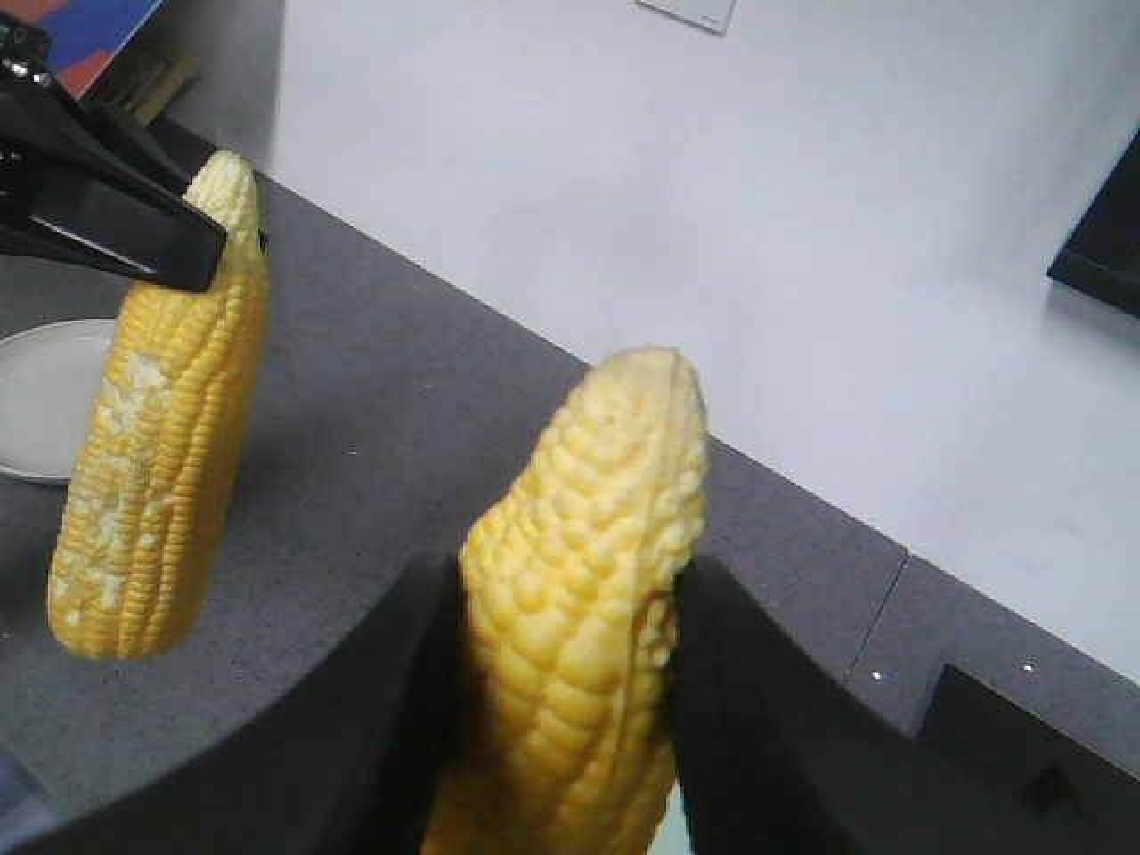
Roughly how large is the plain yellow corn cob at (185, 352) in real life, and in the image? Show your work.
True size ≈ 17.7 cm
Endpoints: (107, 655), (237, 155)
Size in pixels = √((237 − 107)² + (655 − 155)²) = 517 px
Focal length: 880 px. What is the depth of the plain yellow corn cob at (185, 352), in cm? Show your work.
Depth = focal length × true size / size in pixels = 880 × 17.7 / 517 = 30.1 cm
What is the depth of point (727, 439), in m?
0.869
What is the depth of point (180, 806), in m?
0.066
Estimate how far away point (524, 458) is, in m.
0.793
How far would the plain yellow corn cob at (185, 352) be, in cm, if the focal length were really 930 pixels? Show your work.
Depth = focal length × true size / size in pixels = 930 × 17.7 / 517 = 31.8 cm
